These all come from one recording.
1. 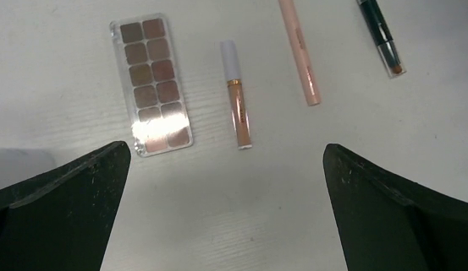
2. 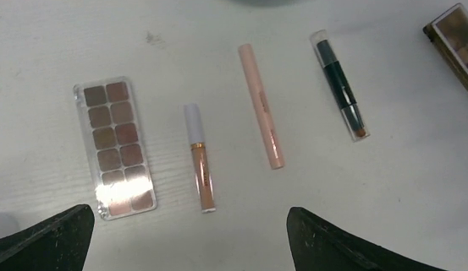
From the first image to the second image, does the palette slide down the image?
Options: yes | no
yes

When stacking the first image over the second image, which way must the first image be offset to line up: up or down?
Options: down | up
down

